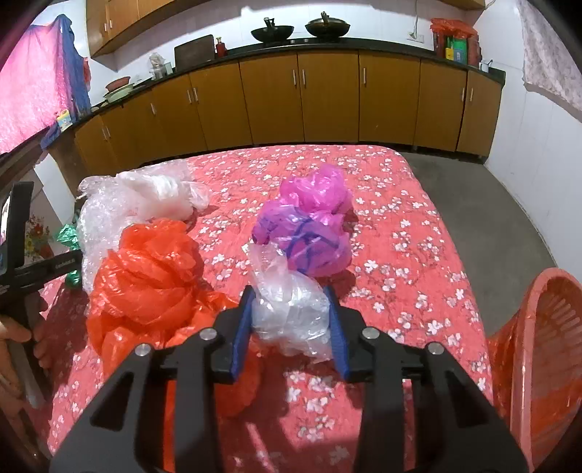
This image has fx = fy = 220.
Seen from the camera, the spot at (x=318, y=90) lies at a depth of 117 cm.
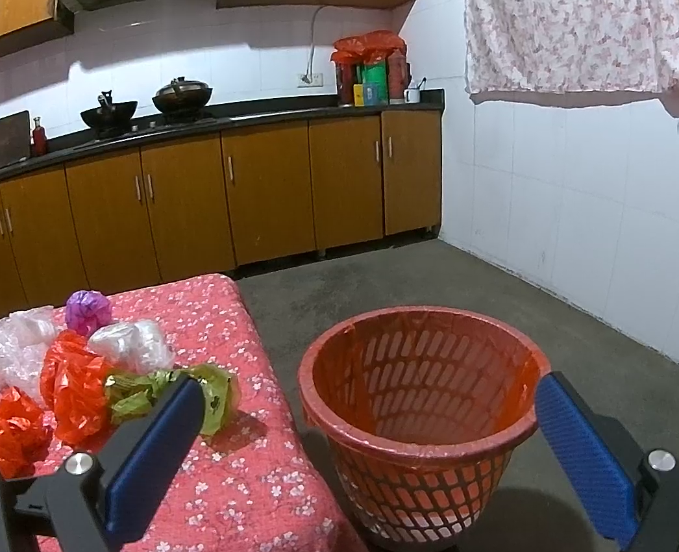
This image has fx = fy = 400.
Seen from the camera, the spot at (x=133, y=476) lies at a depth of 7 cm.
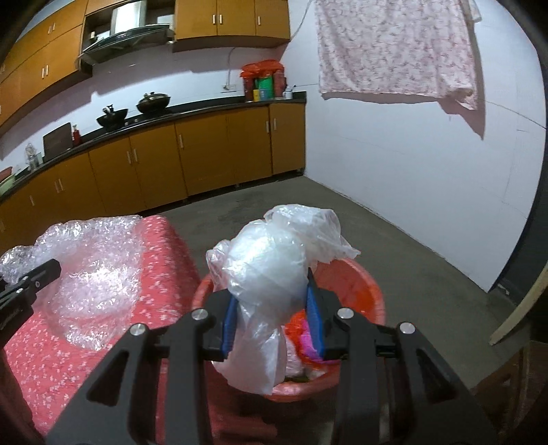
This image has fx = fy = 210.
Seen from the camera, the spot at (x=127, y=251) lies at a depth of 15 cm.
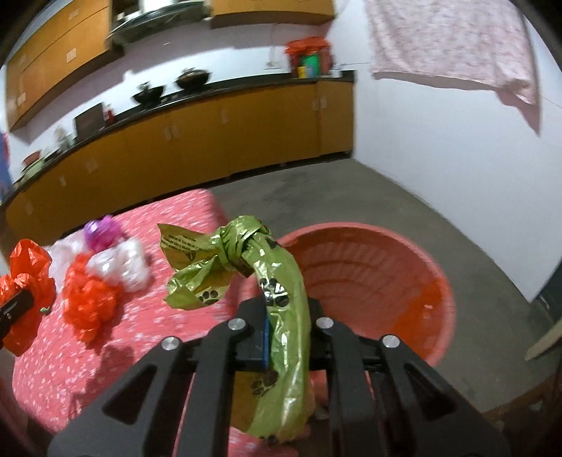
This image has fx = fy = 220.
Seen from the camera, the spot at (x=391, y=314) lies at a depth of 34 cm.
